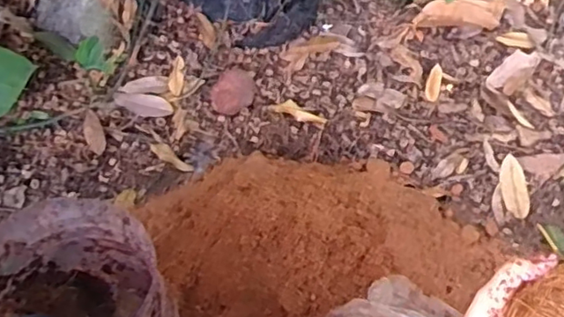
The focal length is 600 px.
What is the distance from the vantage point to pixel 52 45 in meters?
1.161

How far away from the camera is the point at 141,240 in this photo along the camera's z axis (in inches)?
31.46

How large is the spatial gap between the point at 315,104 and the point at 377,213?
0.306m

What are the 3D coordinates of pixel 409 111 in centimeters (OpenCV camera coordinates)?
(24.3, -9.0, 114.5)

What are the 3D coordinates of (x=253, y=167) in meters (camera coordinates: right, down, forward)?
(-0.050, 0.016, 1.037)

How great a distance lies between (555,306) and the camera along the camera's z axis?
36.4cm

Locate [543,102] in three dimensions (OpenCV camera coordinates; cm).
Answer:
(49.1, -10.6, 113.5)

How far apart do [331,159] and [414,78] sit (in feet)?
0.803

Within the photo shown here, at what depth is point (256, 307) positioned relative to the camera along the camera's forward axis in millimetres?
886

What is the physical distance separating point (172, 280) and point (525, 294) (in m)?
0.630

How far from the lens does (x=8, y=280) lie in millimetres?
803

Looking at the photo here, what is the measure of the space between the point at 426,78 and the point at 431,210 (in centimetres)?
30.2

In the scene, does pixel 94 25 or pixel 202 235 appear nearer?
pixel 202 235

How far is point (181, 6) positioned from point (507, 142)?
68.8cm

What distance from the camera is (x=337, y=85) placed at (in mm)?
1197

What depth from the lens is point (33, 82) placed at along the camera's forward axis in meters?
1.126

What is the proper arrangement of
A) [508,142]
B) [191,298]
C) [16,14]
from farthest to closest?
[16,14], [508,142], [191,298]

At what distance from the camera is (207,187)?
3.401 ft

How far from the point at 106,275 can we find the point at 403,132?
0.581 meters

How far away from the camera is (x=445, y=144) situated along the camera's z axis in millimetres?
1108

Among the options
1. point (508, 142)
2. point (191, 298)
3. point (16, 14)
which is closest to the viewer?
point (191, 298)

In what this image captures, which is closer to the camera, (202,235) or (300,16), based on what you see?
(202,235)

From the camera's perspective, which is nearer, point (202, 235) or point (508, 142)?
point (202, 235)
